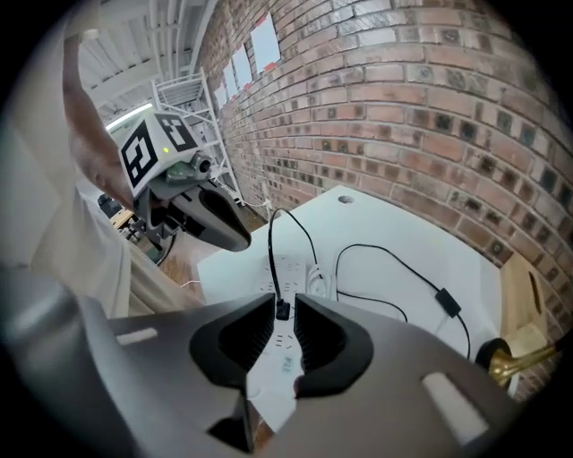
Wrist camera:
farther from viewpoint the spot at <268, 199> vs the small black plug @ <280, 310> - The spot at <268, 199>
